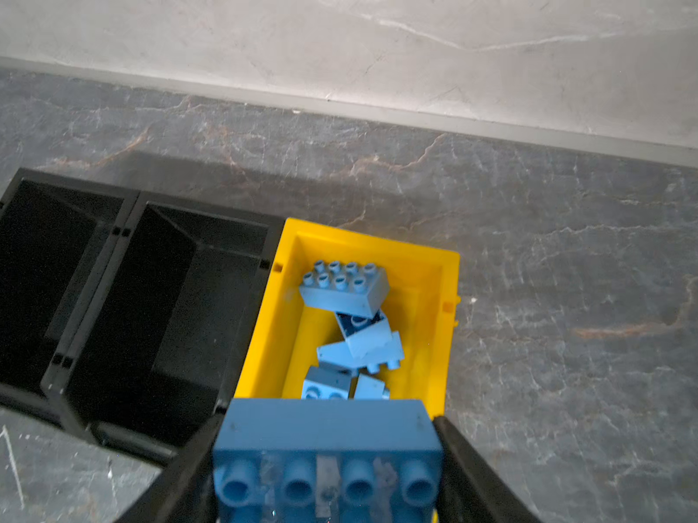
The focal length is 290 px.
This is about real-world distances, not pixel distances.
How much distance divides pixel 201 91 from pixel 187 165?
107mm

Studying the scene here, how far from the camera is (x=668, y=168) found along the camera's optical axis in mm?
294

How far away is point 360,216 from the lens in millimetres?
290

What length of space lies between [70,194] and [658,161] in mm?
550

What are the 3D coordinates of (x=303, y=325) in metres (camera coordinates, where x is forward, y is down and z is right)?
(0.253, 0.052, -0.041)

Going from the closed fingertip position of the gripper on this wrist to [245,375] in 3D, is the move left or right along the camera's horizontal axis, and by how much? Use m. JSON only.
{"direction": "left", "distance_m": 0.055}

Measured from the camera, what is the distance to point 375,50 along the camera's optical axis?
292 millimetres

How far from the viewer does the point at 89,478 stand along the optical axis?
0.229 m

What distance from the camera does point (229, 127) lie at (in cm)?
33.1

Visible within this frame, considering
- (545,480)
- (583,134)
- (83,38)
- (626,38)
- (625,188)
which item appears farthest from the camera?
(83,38)

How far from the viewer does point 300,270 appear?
0.218 metres

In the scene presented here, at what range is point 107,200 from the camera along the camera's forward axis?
0.744ft

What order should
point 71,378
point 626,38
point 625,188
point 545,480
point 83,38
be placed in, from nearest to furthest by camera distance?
1. point 71,378
2. point 545,480
3. point 626,38
4. point 625,188
5. point 83,38

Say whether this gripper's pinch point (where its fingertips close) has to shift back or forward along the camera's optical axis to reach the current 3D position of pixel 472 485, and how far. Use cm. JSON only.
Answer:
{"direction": "back", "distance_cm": 2.4}

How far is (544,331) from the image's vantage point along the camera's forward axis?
25.3cm

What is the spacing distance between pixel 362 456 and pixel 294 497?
0.062 feet

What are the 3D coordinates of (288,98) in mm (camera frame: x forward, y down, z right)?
(356, -188, -76)

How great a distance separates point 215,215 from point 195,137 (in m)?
0.179

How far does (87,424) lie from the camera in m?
0.194

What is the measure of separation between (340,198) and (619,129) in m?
0.288

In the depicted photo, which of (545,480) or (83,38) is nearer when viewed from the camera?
(545,480)

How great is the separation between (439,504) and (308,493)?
0.123ft

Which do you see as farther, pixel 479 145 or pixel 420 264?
pixel 479 145

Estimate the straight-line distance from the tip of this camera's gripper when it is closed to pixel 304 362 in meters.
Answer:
0.156

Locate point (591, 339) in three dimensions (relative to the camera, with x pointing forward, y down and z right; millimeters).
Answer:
(251, 59, 194)

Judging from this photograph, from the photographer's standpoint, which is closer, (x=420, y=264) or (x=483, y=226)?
(x=420, y=264)

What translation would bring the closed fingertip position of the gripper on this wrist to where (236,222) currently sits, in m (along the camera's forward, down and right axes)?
(0.114, -0.077, -0.075)
